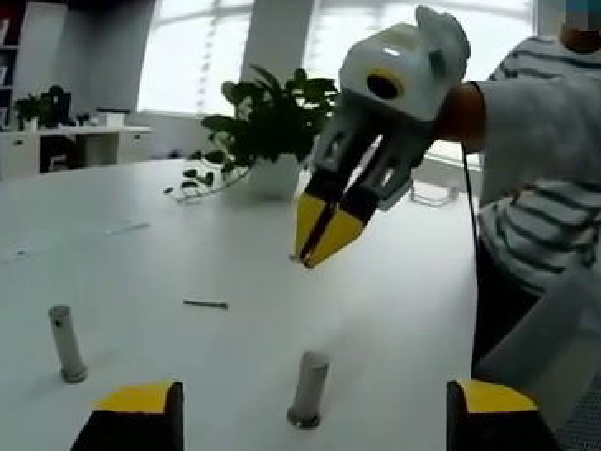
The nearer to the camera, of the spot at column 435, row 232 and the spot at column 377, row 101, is the spot at column 377, row 101.
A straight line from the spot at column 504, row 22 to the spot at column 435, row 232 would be 81.3 inches long.
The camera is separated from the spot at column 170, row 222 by 25.6 inches.
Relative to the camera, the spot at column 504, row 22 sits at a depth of 72.9 inches.
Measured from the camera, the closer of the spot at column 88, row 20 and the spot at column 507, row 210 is the spot at column 507, row 210.
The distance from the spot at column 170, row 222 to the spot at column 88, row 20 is 223.6 inches.
